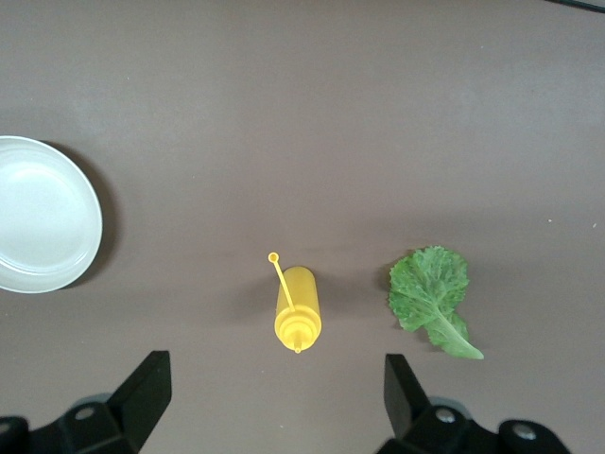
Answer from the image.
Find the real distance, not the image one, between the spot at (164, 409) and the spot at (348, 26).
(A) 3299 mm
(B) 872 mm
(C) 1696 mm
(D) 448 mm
D
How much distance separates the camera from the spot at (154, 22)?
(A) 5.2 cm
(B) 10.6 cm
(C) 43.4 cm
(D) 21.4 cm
C
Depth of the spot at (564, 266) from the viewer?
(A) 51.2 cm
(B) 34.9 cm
A
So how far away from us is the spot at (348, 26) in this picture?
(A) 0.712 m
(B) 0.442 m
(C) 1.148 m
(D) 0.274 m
B
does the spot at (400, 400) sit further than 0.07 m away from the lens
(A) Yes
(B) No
A
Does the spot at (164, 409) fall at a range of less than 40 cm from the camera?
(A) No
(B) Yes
B
